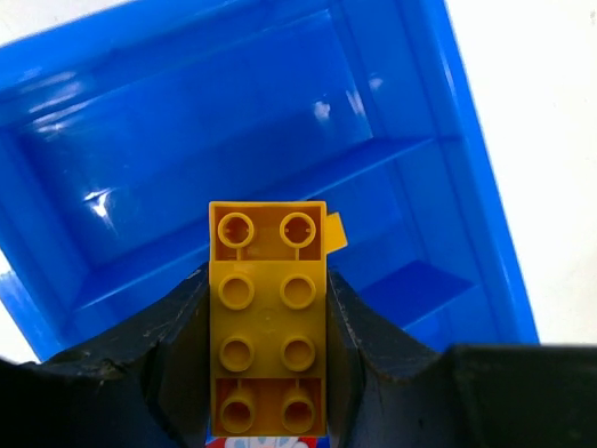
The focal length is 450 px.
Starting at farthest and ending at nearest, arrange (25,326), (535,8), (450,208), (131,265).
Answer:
(535,8) → (450,208) → (131,265) → (25,326)

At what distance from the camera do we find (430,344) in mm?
304

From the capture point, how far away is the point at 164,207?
9.34 inches

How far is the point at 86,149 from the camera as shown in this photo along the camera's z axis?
221 mm

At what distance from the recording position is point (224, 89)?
0.239 meters

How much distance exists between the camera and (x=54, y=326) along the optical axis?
15.5 cm

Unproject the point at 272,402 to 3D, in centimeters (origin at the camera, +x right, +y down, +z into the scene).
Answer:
(-0.7, 5.0, 12.4)

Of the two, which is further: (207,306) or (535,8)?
(535,8)

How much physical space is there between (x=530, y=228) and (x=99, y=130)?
0.949ft

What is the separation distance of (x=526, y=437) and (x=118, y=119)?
231mm

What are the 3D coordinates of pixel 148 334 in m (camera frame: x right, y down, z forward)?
(-0.029, 0.022, 0.087)

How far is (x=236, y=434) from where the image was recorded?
0.395ft

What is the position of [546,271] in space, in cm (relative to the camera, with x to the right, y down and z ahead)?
(18.4, 3.5, 33.5)

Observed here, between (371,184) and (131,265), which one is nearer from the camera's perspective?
(131,265)

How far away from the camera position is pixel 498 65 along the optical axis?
0.296 m

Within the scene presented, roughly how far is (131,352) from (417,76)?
0.592 feet

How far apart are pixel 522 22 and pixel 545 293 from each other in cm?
19.3

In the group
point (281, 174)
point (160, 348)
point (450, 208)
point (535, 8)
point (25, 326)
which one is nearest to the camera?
point (160, 348)

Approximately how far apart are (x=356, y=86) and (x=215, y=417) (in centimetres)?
20.1

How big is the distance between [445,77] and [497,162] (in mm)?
138

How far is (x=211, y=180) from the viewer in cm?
24.3

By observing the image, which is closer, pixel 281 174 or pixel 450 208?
pixel 450 208

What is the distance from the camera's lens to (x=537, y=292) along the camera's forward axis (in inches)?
13.19
